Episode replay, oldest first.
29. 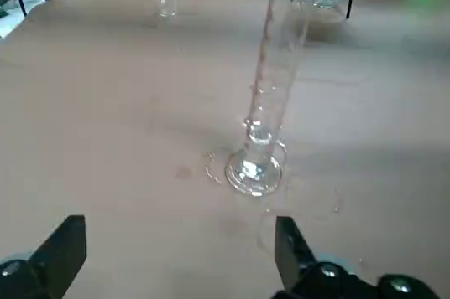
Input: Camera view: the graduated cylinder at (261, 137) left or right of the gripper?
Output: Right.
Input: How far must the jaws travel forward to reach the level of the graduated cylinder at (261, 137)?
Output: 14.5 cm.
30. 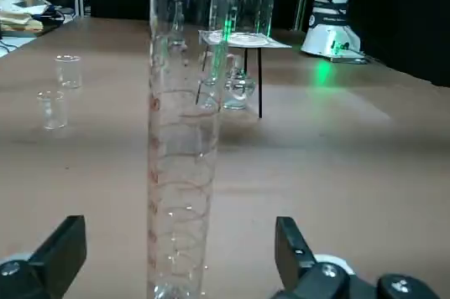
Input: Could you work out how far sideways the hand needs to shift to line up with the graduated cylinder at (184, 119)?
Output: Right 0.2 cm.
